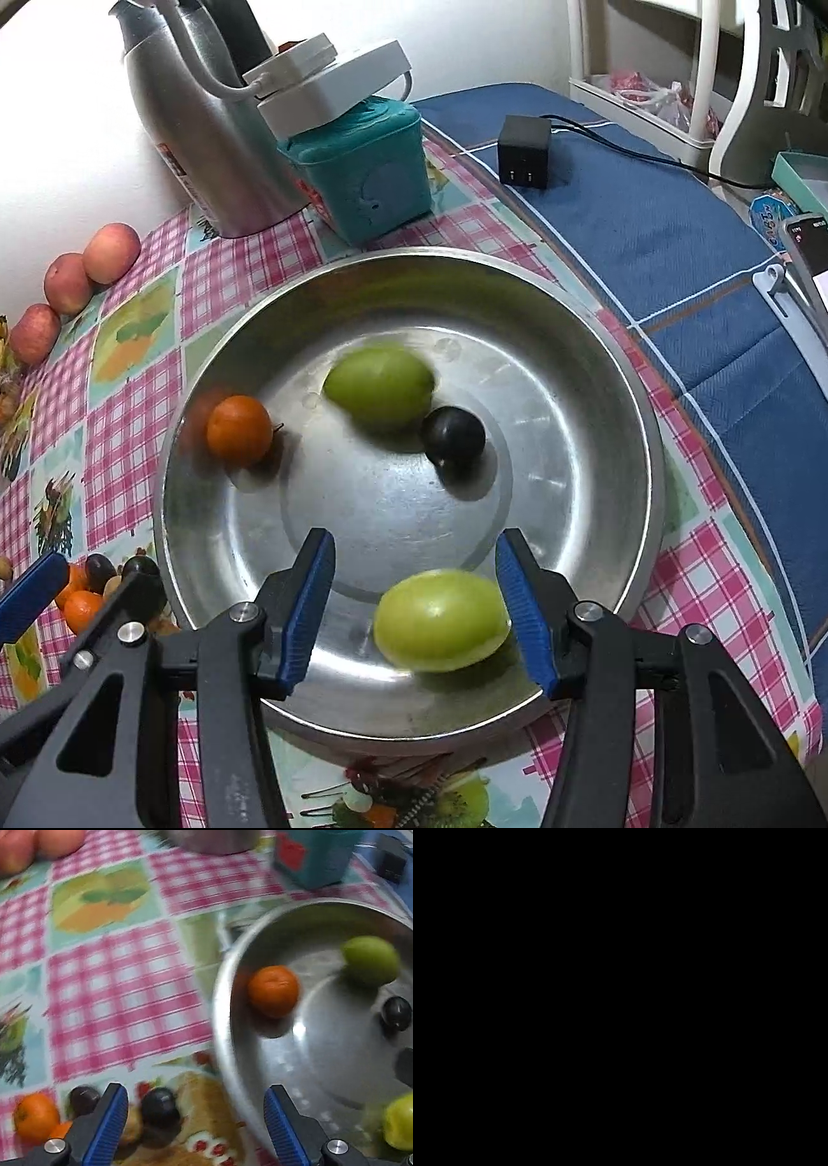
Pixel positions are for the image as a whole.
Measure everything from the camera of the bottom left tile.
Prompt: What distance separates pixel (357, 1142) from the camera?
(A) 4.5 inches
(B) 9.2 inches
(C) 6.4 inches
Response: C

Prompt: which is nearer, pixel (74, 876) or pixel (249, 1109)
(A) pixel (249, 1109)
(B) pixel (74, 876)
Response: A

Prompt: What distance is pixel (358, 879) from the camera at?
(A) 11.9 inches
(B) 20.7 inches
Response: A

